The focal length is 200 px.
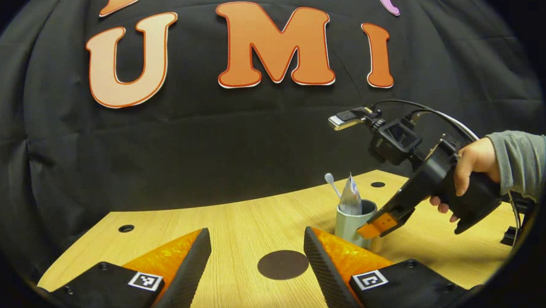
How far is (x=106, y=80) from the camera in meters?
0.359

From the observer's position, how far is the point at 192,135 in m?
0.506

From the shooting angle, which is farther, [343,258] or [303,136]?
[303,136]

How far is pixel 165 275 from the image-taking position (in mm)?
69

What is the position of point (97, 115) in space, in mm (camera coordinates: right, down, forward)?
(-512, -125, 386)

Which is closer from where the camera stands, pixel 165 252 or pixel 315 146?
pixel 165 252

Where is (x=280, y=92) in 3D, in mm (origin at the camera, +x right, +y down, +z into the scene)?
(24, -204, 544)

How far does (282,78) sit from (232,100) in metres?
0.165

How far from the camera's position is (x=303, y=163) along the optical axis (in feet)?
2.114

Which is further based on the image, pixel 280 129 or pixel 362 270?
pixel 280 129

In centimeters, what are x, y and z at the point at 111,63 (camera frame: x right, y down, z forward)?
(-44.9, -28.8, 34.7)

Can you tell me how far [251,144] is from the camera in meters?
0.568

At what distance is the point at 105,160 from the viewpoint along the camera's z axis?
1.433 ft

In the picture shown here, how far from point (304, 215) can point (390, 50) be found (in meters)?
0.807

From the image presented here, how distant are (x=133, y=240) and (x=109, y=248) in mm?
78

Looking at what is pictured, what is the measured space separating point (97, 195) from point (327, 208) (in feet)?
2.522

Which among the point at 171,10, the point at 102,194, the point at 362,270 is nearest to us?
the point at 362,270

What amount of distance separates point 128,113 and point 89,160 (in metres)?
0.238

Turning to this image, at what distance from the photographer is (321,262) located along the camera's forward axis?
0.327 ft

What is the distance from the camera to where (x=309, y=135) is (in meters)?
0.617

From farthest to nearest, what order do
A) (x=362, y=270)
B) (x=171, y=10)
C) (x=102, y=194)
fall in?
(x=102, y=194)
(x=171, y=10)
(x=362, y=270)

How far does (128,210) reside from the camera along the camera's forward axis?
511 millimetres

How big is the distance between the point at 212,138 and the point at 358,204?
0.417 metres
